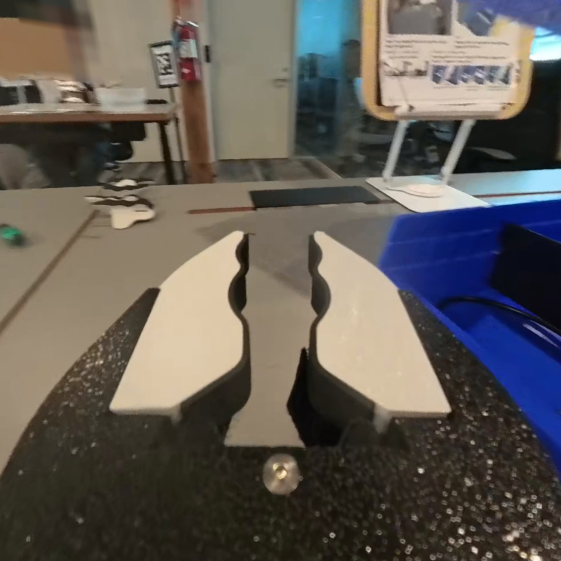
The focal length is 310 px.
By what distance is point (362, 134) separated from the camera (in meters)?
3.310

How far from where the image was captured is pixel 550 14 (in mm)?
219

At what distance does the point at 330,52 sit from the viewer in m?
3.396

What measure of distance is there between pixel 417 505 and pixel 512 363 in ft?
0.938

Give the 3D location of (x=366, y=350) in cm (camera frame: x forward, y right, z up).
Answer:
(7.7, 2.1, -1.7)

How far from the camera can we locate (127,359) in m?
0.074

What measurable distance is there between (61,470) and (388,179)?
68.9cm

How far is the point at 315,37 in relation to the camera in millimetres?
3292

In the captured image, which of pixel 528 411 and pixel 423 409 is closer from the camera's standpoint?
pixel 423 409

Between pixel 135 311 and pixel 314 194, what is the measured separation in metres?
0.591

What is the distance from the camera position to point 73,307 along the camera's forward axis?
0.320 metres

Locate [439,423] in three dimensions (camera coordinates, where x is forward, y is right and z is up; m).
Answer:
(0.064, 0.031, -0.028)

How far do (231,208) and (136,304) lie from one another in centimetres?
49.2

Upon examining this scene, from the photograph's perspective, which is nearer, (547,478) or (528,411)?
(547,478)

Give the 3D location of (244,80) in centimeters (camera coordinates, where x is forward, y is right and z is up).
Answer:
(335.6, -41.3, 227.8)

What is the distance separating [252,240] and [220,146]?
3683 mm

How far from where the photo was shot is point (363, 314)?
8.7 centimetres

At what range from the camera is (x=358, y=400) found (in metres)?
0.068

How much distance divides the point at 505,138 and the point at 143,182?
1425 mm

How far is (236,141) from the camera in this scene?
3.705 meters
